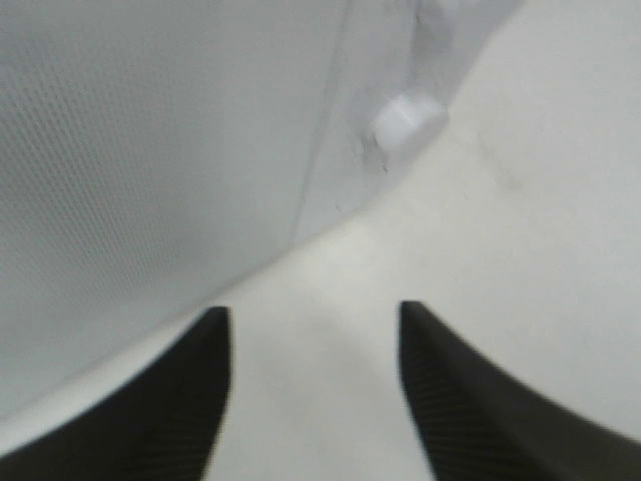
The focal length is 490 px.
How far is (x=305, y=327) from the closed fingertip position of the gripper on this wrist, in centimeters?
17.2

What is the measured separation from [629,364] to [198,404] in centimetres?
31.4

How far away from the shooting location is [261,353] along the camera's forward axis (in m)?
0.277

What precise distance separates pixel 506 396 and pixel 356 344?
0.218 m

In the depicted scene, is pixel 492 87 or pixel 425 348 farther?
pixel 492 87

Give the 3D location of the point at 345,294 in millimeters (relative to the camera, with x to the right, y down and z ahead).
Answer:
(16, 47, 308)

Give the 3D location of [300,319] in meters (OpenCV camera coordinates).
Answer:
(-0.010, 0.059, 0.292)

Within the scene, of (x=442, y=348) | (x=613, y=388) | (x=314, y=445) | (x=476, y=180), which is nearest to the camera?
(x=442, y=348)

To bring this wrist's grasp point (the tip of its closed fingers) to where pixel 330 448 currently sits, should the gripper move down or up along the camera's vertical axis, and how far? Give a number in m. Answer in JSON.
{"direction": "down", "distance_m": 0.087}

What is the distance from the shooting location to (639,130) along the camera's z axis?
0.422 metres

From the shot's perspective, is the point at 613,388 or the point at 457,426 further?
the point at 613,388

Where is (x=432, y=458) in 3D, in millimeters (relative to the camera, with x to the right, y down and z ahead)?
(23, 48, 101)

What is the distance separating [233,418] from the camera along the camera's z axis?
0.258m

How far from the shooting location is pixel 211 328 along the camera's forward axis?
0.339 feet

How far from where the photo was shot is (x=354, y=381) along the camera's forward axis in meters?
0.278

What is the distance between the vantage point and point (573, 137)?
0.405m

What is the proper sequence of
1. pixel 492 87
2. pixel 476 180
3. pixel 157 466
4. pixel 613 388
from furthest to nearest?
1. pixel 492 87
2. pixel 476 180
3. pixel 613 388
4. pixel 157 466

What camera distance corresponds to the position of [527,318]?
0.318 metres

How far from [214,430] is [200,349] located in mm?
24

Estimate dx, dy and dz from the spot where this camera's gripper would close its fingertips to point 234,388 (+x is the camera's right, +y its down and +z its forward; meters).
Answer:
(-0.045, 0.059, 0.145)

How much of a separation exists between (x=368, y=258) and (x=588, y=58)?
0.311 meters

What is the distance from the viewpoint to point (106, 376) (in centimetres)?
26.5

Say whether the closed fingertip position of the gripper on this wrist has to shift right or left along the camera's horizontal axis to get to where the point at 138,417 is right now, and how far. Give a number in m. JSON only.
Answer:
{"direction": "left", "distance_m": 0.027}

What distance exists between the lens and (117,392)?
0.268 feet

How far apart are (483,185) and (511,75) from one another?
13.1 cm

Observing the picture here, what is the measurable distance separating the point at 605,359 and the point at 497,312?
0.071 m

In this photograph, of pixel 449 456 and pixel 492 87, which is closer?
pixel 449 456
